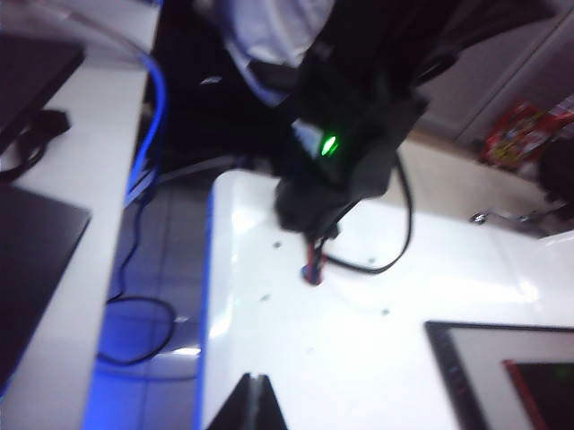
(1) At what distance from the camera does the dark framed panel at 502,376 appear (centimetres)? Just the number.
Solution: 33.6
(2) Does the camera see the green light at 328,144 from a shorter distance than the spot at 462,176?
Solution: yes
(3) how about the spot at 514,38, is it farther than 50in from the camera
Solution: yes
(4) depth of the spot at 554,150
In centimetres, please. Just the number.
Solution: 176.7
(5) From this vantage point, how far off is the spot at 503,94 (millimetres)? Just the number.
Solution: 2248
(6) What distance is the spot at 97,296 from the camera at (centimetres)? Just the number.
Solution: 25.1
